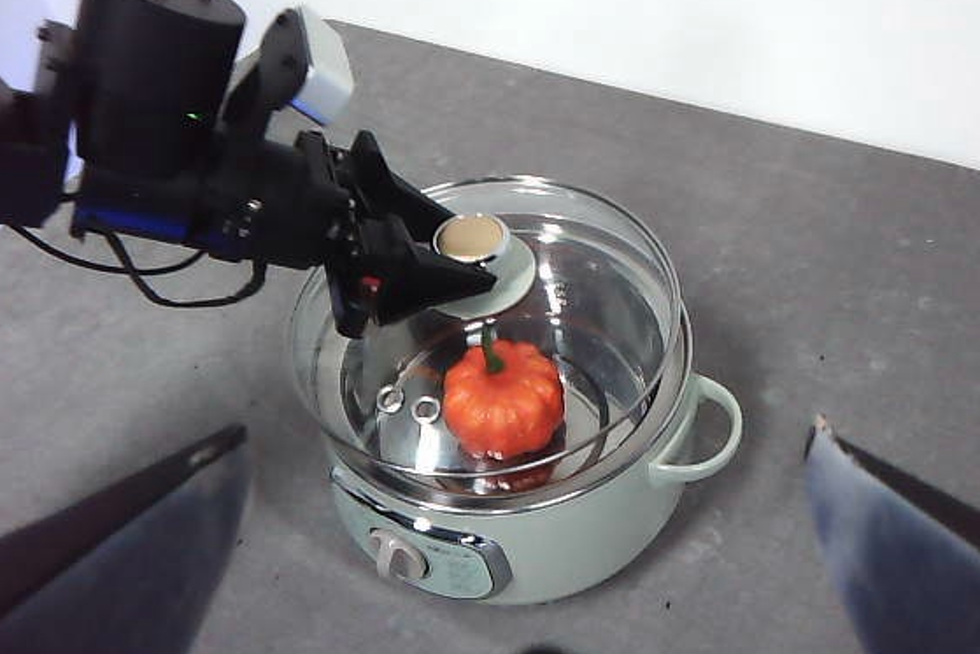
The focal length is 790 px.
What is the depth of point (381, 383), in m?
0.58
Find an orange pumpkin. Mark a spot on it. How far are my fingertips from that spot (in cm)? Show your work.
Where the fingertips would meet: at (530, 446), depth ≈ 13.4 cm
Orange pumpkin: at (502, 397), depth ≈ 50.8 cm
Ahead = object depth − fingertip depth = 50.8 − 13.4 = 37.4 cm
Right of the fingertips ≈ -1.8 cm
Down from the fingertips ≈ 4.1 cm
Distance = √(ahead² + right² + down²) = √(37.4² + (-1.8)² + 4.1²) = 37.7 cm
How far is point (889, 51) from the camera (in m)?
0.75
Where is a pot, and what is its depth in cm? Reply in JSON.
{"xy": [554, 551], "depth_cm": 44.7}
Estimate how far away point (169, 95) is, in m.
0.33
